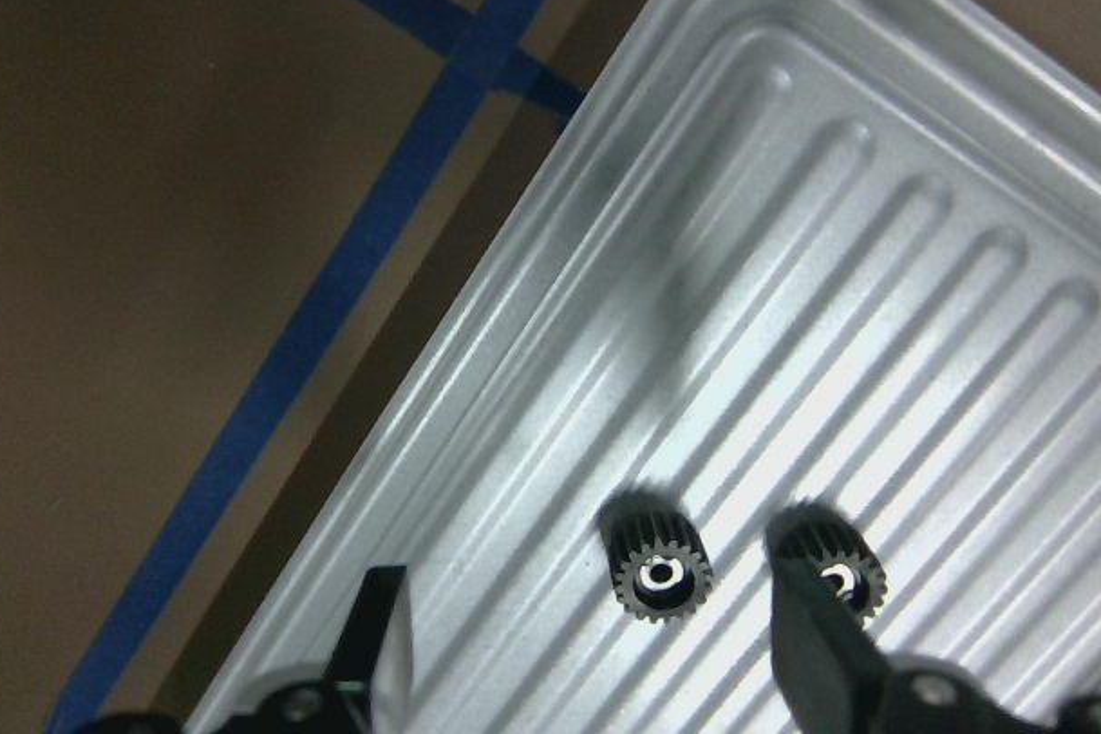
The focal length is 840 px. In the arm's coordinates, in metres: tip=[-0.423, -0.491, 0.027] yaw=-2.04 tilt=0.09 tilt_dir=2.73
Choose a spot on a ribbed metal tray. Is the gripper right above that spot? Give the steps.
Ribbed metal tray: at (541, 337)
Going straight down, the gripper lands at: (577, 529)
Offset right in the image ≈ -0.007 m
Offset up in the image ≈ 0.046 m
Image right, in the arm's axes = (cos(yaw), sin(yaw)) = (cos(-2.04), sin(-2.04)) = (-0.452, -0.892)
Image up, in the arm's axes = (-sin(yaw), cos(yaw)) = (0.892, -0.452)
Move = offset right × image right + offset up × image up = -0.007 × (-0.452, -0.892) + 0.046 × (0.892, -0.452) = (0.044, -0.015) m
Goal = tip + move = (-0.423, -0.491) + (0.044, -0.015) = (-0.379, -0.506) m
Distance to move = √(0.044² + (-0.015)²) = 0.046 m
Lined up (within 0.02 m)? 0.046 ≥ 0.02, so no
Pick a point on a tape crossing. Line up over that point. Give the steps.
Tape crossing: at (489, 46)
Going straight down, the gripper lands at: (577, 529)
Offset right in the image ≈ -0.016 m
Offset up in the image ≈ 0.105 m
Image right, in the arm's axes = (cos(yaw), sin(yaw)) = (cos(-2.04), sin(-2.04)) = (-0.452, -0.892)
Image up, in the arm's axes = (-sin(yaw), cos(yaw)) = (0.892, -0.452)
Move = offset right × image right + offset up × image up = -0.016 × (-0.452, -0.892) + 0.105 × (0.892, -0.452) = (0.101, -0.033) m
Goal = tip + move = (-0.423, -0.491) + (0.101, -0.033) = (-0.322, -0.524) m
Distance to move = √(0.101² + (-0.033)²) = 0.106 m
Lined up before moving (within 0.02 m)? 0.106 ≥ 0.02, so no
